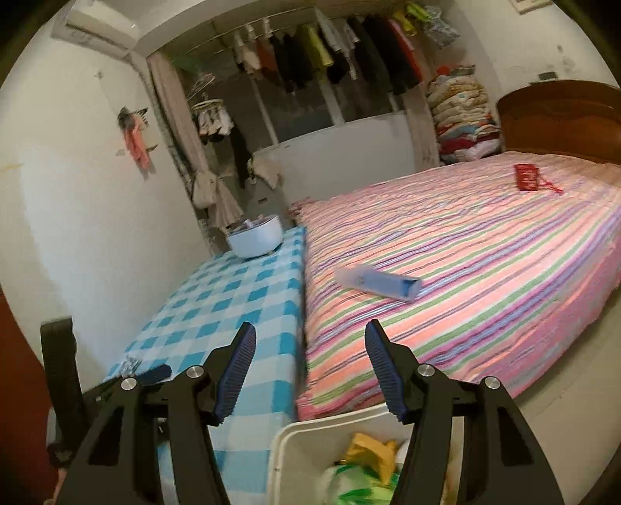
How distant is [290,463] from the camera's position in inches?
7.66

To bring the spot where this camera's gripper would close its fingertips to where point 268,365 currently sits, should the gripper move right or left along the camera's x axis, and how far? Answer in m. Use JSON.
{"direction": "left", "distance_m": 0.065}

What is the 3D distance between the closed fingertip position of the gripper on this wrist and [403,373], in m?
0.06

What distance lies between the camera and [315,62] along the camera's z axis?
161.5cm

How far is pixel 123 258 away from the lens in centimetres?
84.4

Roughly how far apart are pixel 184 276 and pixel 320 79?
8.557 ft

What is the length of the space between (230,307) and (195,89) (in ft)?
7.00

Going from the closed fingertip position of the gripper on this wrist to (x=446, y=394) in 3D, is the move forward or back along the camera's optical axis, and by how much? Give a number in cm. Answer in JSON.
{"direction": "back", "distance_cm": 6.9}

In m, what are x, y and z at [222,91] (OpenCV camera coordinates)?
(-1.040, -2.070, 2.166)

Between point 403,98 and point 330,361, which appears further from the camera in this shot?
point 403,98

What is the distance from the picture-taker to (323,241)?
80.3cm

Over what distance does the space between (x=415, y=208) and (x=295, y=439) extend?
793 mm

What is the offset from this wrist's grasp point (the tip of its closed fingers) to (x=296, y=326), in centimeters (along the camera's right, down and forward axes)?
(-2.7, 8.1, 31.2)

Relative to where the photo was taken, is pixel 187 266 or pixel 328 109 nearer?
pixel 187 266

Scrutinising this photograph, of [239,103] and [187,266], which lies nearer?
[187,266]

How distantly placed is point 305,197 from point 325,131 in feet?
2.76

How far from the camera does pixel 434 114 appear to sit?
81.83 inches

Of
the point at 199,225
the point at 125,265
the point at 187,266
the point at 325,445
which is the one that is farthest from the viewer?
the point at 199,225

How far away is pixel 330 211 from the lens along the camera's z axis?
1158 mm

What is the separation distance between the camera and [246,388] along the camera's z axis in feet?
1.00

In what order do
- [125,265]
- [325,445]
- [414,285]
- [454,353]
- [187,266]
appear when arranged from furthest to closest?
[187,266], [125,265], [414,285], [454,353], [325,445]

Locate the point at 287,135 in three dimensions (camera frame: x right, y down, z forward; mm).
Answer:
(-259, -1490, 2475)

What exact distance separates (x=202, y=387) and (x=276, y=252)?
803mm

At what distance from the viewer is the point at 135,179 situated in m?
1.01

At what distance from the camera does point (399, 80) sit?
67.20 inches

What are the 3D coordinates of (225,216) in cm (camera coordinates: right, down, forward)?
(-69.1, -39.1, 184.2)

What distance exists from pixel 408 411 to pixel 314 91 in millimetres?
3053
